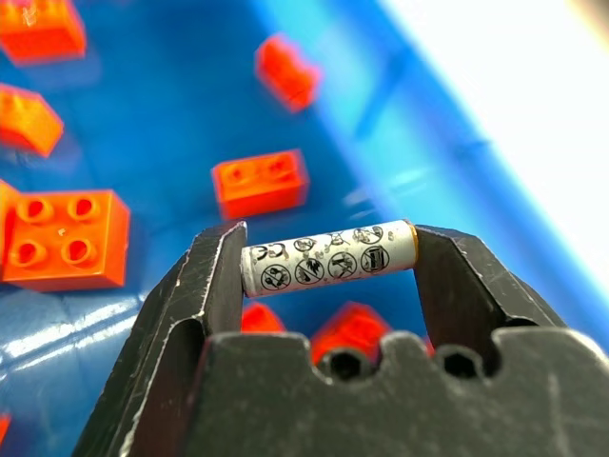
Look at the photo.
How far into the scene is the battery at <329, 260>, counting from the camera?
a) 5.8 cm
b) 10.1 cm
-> b)
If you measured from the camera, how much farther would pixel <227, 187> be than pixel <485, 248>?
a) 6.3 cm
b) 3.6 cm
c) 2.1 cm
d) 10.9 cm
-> a)
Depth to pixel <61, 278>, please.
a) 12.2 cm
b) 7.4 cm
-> a)
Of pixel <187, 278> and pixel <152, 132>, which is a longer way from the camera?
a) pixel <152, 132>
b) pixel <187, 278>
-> a)
